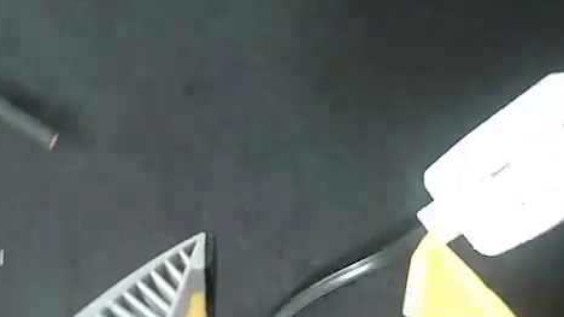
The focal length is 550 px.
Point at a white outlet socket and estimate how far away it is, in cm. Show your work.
Pixel: (535, 178)
Edge pixels: (487, 120), (562, 222)
Size in the image = √((562 − 487)² + (222 − 120)²) = 127 px
True size ≈ 3.8 cm
Depth = focal length × true size / size in the image = 550 × 3.8 / 127 = 16.5 cm
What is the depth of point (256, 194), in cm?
18.9
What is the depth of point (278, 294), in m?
0.194
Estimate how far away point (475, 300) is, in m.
0.100
